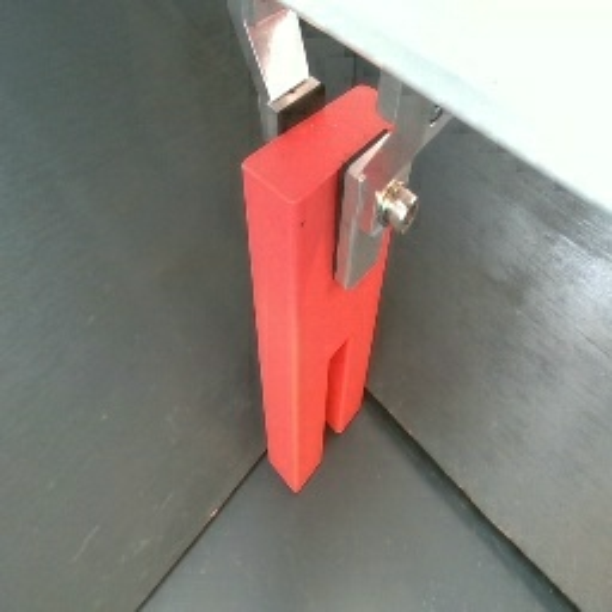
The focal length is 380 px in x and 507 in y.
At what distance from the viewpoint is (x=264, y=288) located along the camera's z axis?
5.90 inches

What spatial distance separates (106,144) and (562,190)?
23.3 centimetres

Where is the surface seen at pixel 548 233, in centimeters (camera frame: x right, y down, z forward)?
(13.6, -3.1, 20.2)

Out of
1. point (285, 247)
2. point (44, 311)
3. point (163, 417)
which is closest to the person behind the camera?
point (285, 247)

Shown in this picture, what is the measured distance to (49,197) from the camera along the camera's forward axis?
0.517 feet

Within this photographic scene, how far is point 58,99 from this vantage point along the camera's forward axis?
0.159 metres

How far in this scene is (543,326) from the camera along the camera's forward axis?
0.658ft

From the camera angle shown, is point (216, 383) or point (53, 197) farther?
point (216, 383)

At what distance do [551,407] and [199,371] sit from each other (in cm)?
18.7

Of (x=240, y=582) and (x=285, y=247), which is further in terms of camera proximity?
(x=240, y=582)

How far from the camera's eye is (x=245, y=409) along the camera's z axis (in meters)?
0.214

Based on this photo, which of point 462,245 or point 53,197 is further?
point 462,245

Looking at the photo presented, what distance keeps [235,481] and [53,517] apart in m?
0.087

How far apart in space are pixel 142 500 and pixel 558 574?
21.4cm

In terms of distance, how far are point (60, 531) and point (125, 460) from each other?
3.3 cm

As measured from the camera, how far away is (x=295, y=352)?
6.25 inches

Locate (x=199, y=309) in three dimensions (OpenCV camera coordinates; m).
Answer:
(-0.052, 0.000, 0.197)

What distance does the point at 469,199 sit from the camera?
0.221 m

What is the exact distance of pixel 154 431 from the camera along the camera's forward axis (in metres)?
0.185

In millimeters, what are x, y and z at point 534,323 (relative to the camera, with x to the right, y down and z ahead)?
(128, 6, 202)

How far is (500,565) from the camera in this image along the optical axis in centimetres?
20.6

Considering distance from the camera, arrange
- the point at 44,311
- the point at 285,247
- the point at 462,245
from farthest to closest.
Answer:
1. the point at 462,245
2. the point at 44,311
3. the point at 285,247

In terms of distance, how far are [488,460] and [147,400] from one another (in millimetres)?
185
